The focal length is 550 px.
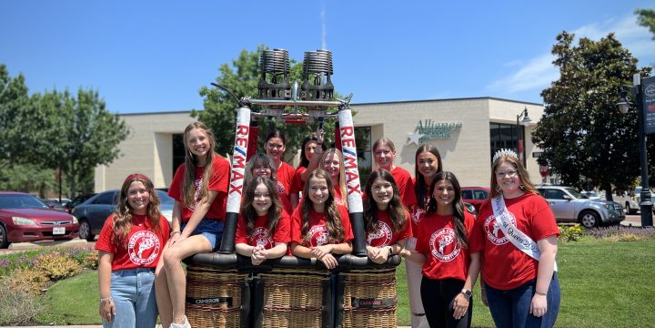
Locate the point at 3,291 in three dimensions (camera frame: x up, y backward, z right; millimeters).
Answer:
(-1667, -7234, -4259)

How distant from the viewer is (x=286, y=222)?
12.9 ft

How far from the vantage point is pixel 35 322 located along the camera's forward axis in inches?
268

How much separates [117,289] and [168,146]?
3813 centimetres

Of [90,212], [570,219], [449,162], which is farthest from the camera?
[449,162]

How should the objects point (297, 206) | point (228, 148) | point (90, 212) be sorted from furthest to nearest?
1. point (228, 148)
2. point (90, 212)
3. point (297, 206)

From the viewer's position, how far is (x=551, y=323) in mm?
3408

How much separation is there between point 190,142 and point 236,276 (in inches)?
41.8

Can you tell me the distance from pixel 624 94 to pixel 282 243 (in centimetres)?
1560

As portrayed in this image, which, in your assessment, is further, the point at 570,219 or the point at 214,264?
the point at 570,219

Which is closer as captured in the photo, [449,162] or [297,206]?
[297,206]

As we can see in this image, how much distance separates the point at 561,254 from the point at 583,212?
10411 mm

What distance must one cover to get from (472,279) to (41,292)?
279 inches

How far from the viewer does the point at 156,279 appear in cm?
379

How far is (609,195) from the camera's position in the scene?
75.8 ft

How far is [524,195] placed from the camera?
141 inches

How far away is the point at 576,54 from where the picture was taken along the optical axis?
22703 mm

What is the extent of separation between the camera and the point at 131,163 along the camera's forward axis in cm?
4047

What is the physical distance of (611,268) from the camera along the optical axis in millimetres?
8406

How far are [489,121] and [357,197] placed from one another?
111 feet

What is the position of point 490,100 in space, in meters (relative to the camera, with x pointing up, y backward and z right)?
(4.08, -35.56, 10.54)

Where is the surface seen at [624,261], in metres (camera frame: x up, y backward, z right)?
(-1.56, -8.80, 4.75)
